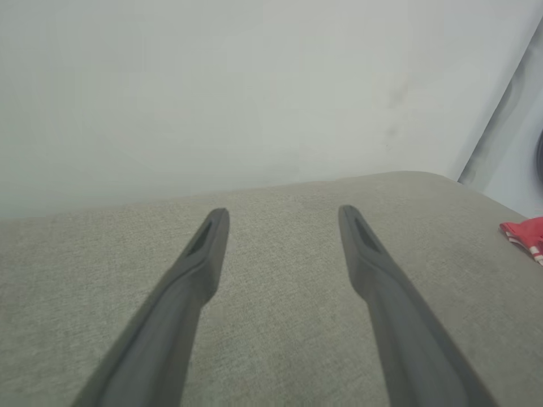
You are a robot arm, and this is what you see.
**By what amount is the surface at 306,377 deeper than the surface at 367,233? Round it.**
approximately 8 cm

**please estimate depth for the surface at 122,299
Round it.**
approximately 19 cm

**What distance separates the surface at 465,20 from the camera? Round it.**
approximately 60 cm

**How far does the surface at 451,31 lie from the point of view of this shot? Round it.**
approximately 60 cm

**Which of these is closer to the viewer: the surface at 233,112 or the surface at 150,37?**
the surface at 150,37

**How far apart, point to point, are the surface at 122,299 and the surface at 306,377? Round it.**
approximately 13 cm

